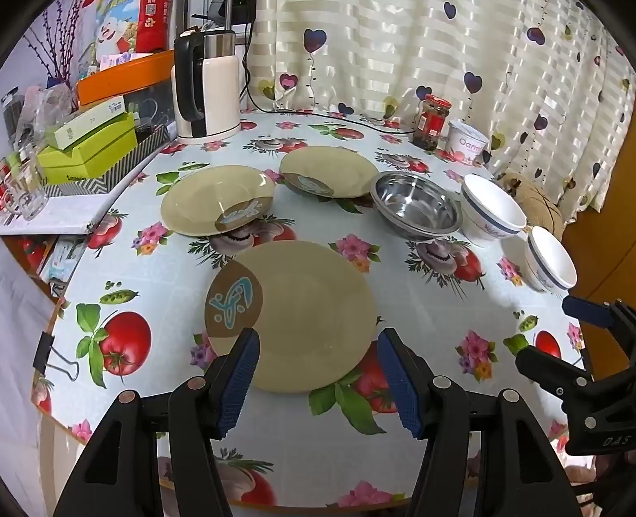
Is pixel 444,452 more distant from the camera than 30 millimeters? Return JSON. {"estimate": true}
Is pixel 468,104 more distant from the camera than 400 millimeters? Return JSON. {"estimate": true}
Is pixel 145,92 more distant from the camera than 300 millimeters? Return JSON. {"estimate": true}
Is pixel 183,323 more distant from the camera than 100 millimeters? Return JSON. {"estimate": true}
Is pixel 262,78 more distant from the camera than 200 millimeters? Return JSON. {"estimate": true}
